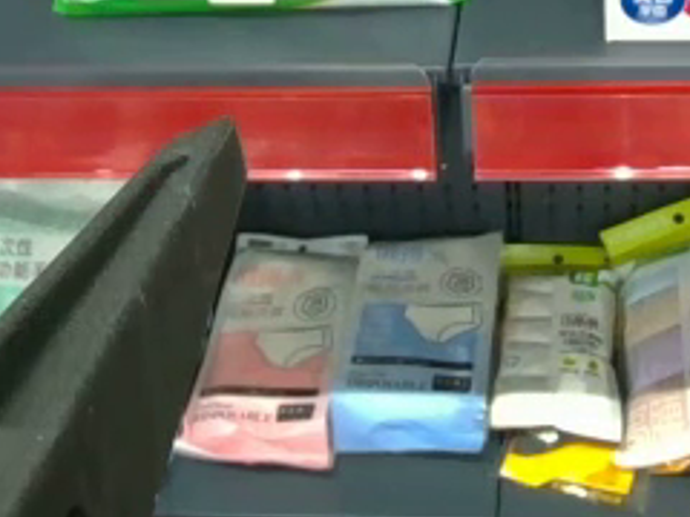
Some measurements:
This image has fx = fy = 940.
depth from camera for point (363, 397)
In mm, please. 737 mm
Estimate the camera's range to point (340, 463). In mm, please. 751 mm
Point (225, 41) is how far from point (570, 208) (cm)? 47.3 cm
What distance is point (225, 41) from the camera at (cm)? 41.1 cm
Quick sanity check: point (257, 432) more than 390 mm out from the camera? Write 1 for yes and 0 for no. 1
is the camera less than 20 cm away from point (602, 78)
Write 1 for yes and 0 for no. 0
